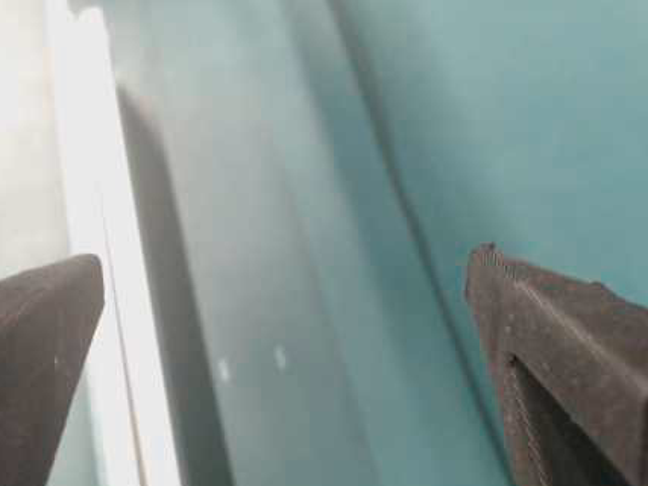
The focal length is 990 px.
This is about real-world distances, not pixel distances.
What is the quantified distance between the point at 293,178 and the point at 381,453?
15.2cm

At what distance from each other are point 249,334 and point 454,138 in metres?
0.148

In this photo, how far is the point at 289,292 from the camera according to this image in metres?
0.472

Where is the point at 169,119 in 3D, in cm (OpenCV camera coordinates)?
(-8.4, -6.7, 53.2)

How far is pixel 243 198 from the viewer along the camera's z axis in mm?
502

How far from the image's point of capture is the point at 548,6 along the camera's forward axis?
541mm

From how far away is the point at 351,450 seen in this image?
0.432 m

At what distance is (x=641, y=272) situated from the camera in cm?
45.8

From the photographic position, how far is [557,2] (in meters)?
0.540

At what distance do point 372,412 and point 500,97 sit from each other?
0.598ft

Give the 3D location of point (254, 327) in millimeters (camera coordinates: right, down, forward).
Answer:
(-33, 40, 462)

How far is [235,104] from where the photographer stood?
535 millimetres

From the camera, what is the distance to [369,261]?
1.576 ft

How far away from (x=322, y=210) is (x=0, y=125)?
7.63 inches

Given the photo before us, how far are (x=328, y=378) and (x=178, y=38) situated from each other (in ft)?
0.754

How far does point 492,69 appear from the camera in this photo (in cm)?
53.1

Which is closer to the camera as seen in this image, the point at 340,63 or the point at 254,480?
the point at 254,480

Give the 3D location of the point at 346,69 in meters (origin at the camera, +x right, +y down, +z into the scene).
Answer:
(0.012, -0.096, 0.547)

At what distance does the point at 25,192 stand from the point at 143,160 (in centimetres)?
6.6
